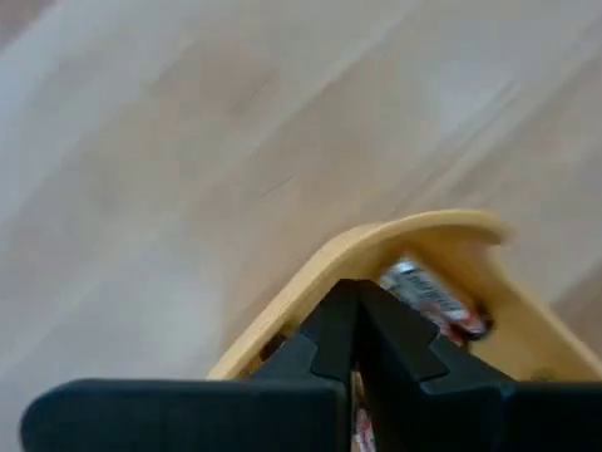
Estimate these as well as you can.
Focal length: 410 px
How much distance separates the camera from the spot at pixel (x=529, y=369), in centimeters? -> About 17.2 cm
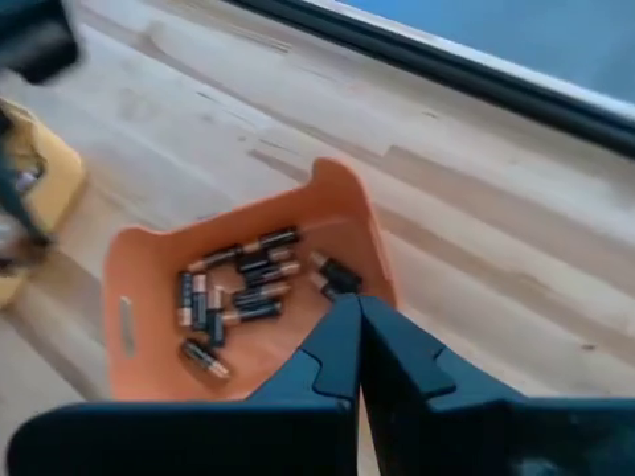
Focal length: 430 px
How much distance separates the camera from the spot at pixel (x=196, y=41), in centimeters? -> About 46.8 cm
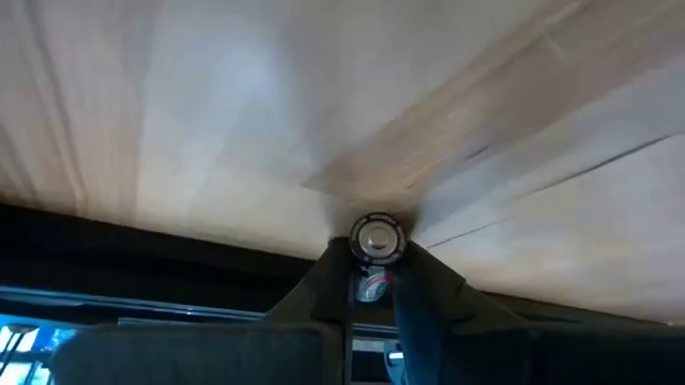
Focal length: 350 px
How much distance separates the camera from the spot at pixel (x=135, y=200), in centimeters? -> About 8.3 cm
